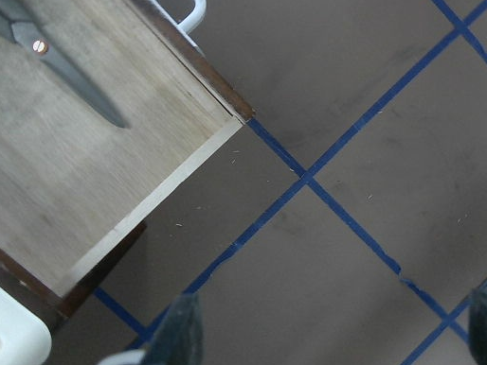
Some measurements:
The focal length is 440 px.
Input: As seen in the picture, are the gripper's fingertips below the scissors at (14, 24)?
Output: yes
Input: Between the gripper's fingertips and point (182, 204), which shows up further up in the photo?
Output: point (182, 204)
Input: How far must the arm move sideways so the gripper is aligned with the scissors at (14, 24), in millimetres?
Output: left: 217 mm
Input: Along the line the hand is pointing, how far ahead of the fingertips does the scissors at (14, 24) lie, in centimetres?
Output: 16.4 cm
